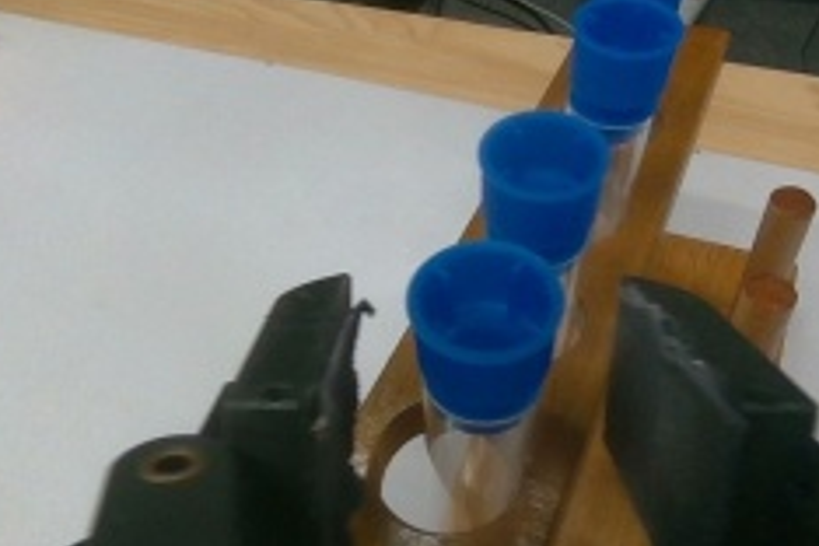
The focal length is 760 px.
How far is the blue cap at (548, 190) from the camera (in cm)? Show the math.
Real size: about 1.2 cm
Edge pixels: (484, 190), (600, 190)
Size in pixels = 600 - 484 = 116 px
Distance from the camera = focal length * real size / size in pixels = 760 * 1.2 / 116 = 7.9 cm
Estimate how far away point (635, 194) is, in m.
0.15
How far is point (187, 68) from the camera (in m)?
0.37
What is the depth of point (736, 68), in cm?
35.7
